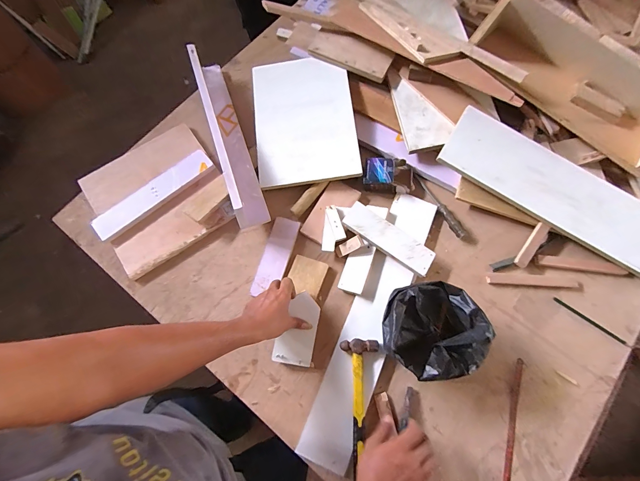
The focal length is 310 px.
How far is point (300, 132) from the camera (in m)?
0.790
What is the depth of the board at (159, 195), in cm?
76.2
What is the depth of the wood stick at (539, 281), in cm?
70.9
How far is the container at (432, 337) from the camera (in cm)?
61.2
